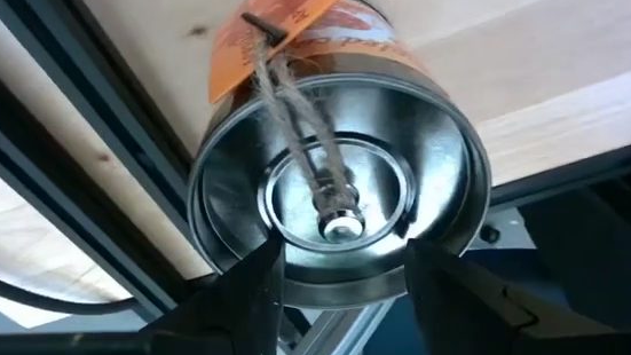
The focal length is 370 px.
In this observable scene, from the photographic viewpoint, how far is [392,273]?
0.115 meters

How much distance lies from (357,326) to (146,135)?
131 mm

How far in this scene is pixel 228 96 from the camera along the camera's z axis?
86 millimetres

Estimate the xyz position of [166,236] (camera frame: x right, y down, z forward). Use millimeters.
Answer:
(-88, 35, 216)

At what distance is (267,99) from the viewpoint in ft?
0.250

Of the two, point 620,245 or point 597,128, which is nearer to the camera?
point 597,128

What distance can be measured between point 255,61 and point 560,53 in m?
0.154

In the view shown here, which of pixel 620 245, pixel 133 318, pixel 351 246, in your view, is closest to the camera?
pixel 351 246

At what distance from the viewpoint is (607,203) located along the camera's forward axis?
0.699 meters

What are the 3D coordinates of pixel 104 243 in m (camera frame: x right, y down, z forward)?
(-0.116, 0.036, 0.199)

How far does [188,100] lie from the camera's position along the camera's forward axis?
0.172 metres

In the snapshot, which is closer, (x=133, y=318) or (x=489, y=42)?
(x=489, y=42)

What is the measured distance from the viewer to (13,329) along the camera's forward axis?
0.921 ft

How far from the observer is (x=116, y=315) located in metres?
0.258

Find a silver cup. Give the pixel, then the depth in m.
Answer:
(424, 159), 0.094 m

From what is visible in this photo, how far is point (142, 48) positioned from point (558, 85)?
0.189 meters

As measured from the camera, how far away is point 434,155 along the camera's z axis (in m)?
0.093

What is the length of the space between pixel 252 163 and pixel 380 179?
3.3 cm
